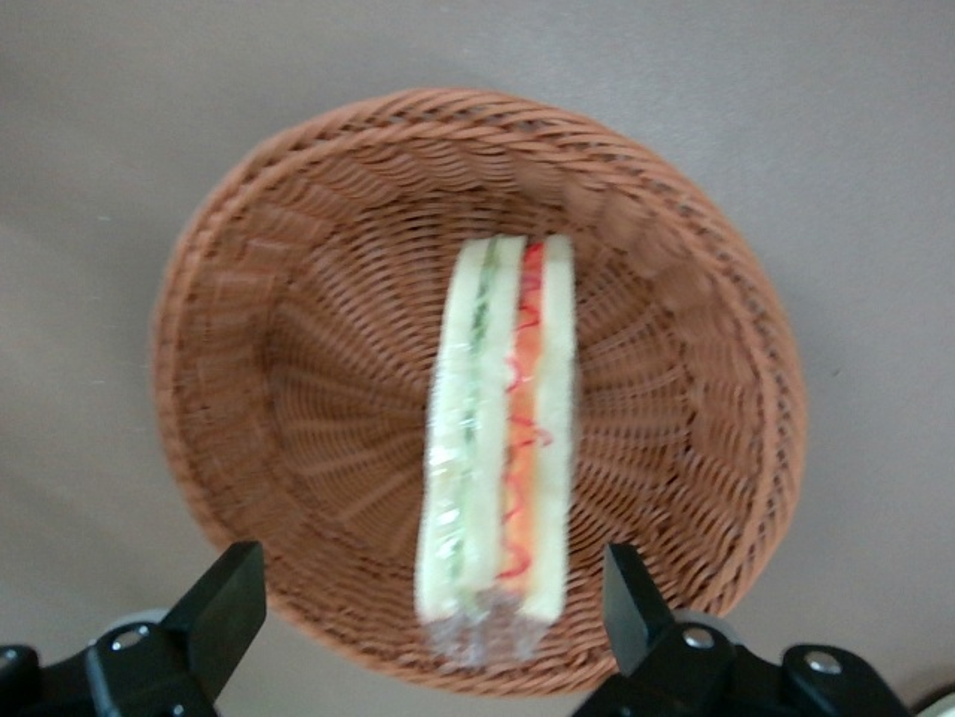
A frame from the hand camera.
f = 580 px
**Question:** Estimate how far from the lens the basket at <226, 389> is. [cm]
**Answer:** Around 29.6 cm.

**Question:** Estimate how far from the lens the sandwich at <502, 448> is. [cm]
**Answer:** Around 20.5 cm.

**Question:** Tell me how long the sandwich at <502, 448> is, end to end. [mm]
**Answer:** Around 164 mm.

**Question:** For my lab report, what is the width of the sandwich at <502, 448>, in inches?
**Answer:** Around 2.1 in.

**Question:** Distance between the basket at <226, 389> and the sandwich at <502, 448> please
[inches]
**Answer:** Around 6.5 in.

